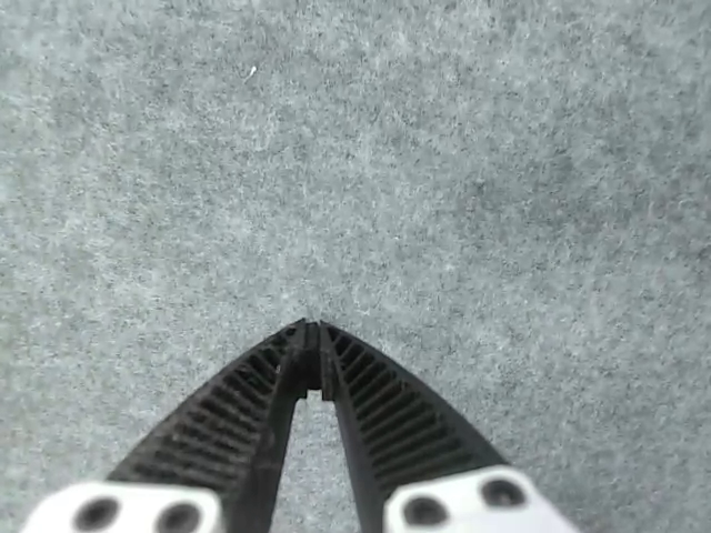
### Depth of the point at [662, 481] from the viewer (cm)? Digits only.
21.1

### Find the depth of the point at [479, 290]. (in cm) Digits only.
19.4

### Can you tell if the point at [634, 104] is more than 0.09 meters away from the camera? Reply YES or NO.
YES

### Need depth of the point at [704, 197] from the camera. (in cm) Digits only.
17.8

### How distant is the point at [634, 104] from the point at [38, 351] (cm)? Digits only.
25.1

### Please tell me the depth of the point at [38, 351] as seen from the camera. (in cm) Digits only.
21.6

